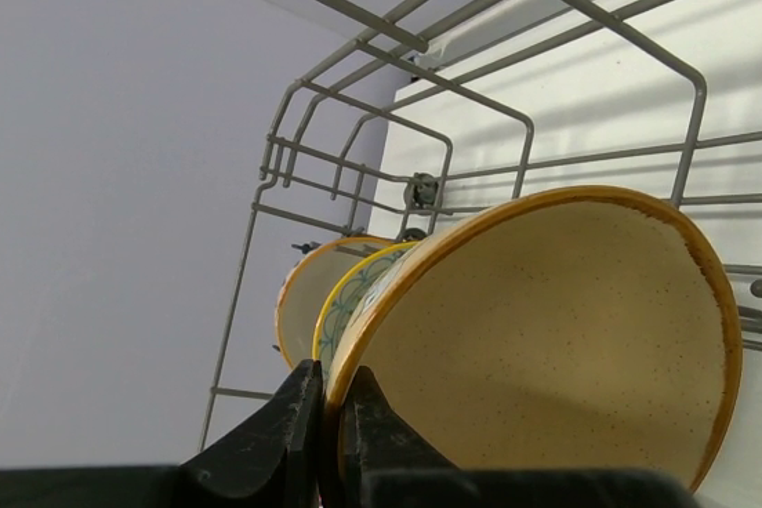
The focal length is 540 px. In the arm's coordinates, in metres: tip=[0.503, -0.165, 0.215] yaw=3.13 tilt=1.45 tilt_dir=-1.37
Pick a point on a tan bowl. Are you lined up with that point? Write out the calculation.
Tan bowl: at (551, 347)
Going straight down, the gripper lands at: (716, 435)
Offset right in the picture ≈ 0.023 m (measured parallel to the ground, though from here the point appears left of the landing spot)
Offset up in the picture ≈ 0.010 m
Picture right, in the arm's axes = (cos(yaw), sin(yaw)) = (cos(3.13), sin(3.13)) = (-1.000, 0.012)
Picture up, in the arm's axes = (-sin(yaw), cos(yaw)) = (-0.012, -1.000)
Move = offset right × picture right + offset up × picture up = 0.023 × (-1.000, 0.012) + 0.010 × (-0.012, -1.000) = (-0.023, -0.010) m
New position = tip + move = (0.503, -0.165) + (-0.023, -0.010) = (0.480, -0.175) m
Length of the move = √((-0.023)² + (-0.010)²) = 0.025 m
Lined up (within 0.02 m)? 0.025 ≥ 0.02, so no
